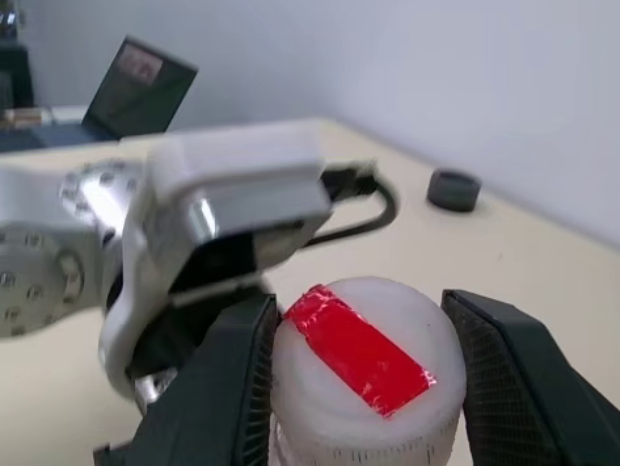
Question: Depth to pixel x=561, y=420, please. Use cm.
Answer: It's roughly 6.0 cm from the lens.

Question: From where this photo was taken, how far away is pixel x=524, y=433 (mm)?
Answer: I'd estimate 64 mm.

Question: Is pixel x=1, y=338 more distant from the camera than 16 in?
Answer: Nope.

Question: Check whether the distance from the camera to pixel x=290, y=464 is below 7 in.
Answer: Yep.

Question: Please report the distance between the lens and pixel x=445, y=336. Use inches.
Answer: Around 3.5 in.

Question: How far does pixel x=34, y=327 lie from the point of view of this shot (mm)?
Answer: It's roughly 223 mm from the lens.

